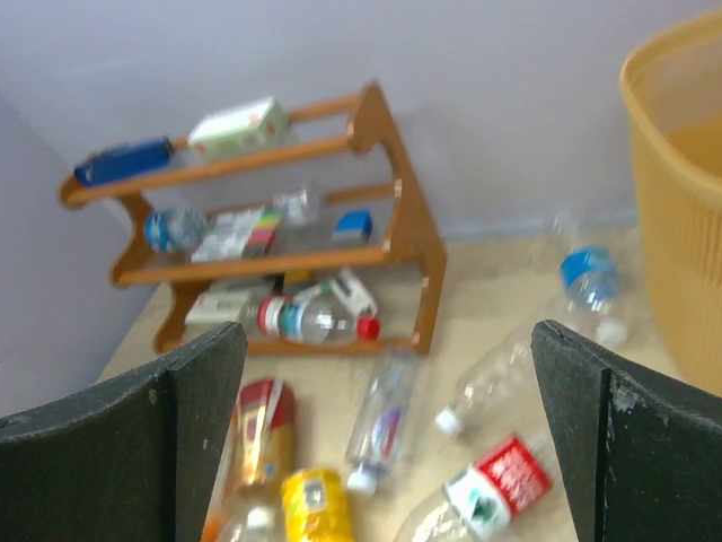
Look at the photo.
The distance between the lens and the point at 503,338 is 0.622m.
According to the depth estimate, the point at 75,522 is 0.073m from the camera.
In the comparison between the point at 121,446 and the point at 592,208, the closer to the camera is the point at 121,446.
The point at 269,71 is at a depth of 0.656m.
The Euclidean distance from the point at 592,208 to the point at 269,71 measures 0.485m.
